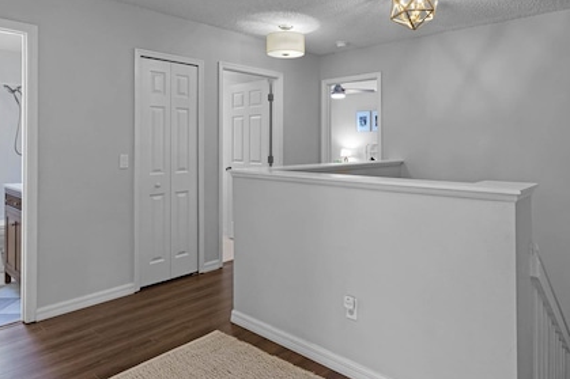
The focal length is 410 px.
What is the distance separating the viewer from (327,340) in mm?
2471

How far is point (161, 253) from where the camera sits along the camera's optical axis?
3853 mm

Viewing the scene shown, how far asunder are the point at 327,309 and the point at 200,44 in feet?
9.28

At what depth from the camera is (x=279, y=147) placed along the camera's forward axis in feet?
16.1

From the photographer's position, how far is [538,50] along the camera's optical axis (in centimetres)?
360

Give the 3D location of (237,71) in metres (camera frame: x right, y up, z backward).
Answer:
(-0.52, 1.31, -4.37)

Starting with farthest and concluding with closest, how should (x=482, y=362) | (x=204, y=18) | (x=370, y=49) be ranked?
1. (x=370, y=49)
2. (x=204, y=18)
3. (x=482, y=362)

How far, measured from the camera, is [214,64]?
13.4 ft

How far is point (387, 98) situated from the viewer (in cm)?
474

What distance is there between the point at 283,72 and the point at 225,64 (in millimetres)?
925

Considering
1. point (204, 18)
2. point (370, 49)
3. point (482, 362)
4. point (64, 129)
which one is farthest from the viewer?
point (370, 49)

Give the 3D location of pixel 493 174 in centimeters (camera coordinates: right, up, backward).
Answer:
(209, 16, -404)

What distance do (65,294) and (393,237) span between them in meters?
2.53

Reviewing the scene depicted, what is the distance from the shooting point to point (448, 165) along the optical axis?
434 centimetres

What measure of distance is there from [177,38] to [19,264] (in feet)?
7.76

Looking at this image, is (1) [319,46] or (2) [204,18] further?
(1) [319,46]

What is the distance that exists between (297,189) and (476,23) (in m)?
2.79

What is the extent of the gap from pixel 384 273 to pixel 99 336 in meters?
1.95

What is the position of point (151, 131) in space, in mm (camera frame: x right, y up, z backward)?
(-1207, 538, -3668)

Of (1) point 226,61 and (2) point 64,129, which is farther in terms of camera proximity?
(1) point 226,61

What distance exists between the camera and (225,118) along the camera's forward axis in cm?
550

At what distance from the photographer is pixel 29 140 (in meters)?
2.89

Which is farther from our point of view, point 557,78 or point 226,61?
point 226,61
